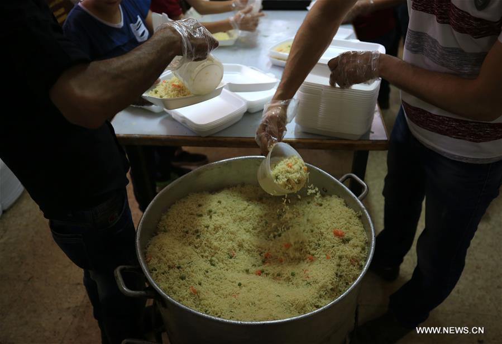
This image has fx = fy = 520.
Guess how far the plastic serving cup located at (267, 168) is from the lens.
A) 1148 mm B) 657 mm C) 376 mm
A)
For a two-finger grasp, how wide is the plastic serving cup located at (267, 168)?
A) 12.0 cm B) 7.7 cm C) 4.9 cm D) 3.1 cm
A)
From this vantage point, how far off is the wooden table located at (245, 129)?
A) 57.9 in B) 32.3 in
A)
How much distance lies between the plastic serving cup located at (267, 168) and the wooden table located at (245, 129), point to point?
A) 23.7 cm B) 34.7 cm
B)
